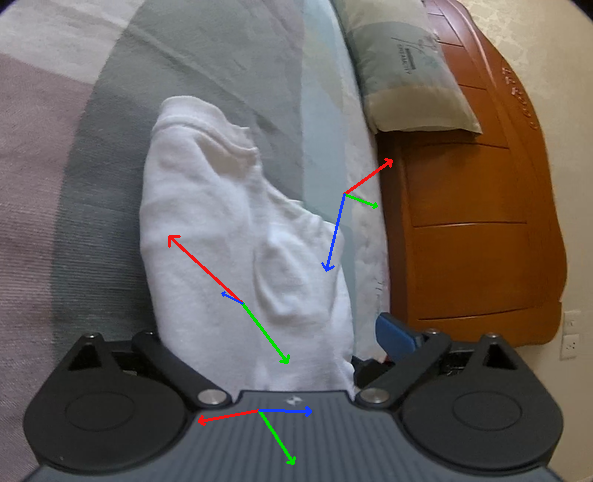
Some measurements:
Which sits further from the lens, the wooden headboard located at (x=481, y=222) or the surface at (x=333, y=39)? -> The wooden headboard located at (x=481, y=222)
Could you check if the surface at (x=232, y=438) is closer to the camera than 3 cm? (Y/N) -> N
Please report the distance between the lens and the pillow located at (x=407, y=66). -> 60.8 cm
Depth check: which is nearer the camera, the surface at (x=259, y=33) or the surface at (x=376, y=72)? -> The surface at (x=259, y=33)
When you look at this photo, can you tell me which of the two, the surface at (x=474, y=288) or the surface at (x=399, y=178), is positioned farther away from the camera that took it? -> The surface at (x=399, y=178)
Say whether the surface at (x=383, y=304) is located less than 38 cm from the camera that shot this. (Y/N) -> N
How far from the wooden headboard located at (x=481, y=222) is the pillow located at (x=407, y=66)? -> 49.9 cm
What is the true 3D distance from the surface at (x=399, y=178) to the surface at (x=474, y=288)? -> 39.5 cm
